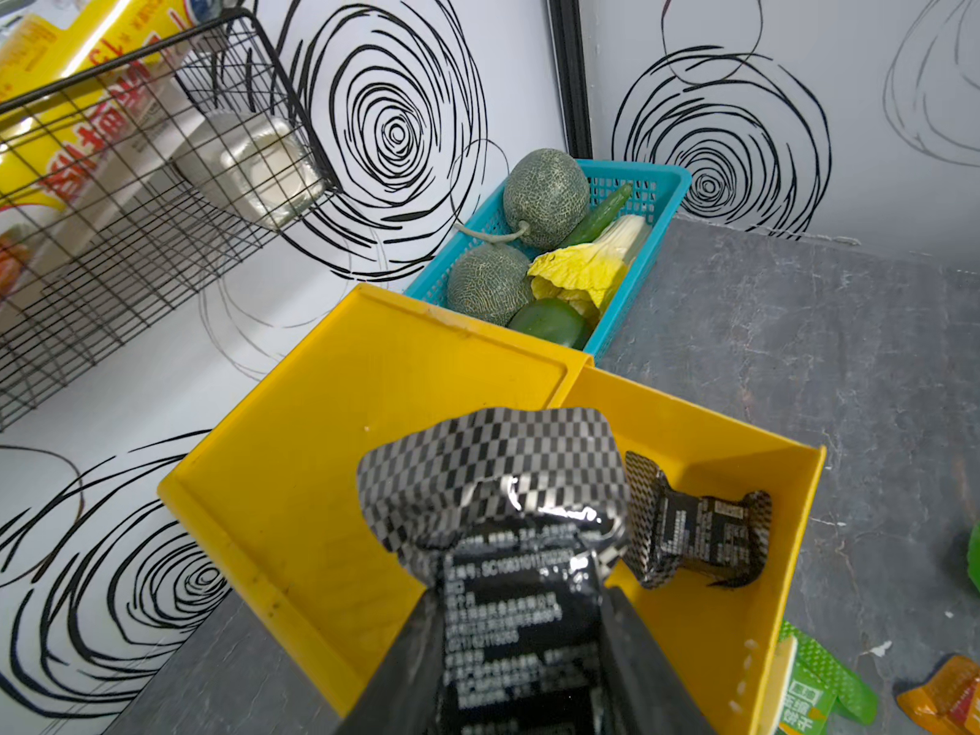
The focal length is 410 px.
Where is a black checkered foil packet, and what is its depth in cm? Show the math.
Position in the image: (497, 463)
Endpoints: (359, 500), (627, 490)
Size in pixels = sqrt((627 - 359)**2 + (500 - 490)**2) = 268 px
True size ~ 6.4 cm
Distance from the camera = focal length * true size / size in pixels = 410 * 6.4 / 268 = 9.8 cm
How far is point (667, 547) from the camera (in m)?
0.21
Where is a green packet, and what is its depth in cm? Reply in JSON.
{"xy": [824, 691], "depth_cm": 27.7}
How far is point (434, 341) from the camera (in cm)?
27.0
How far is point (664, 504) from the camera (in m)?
0.23
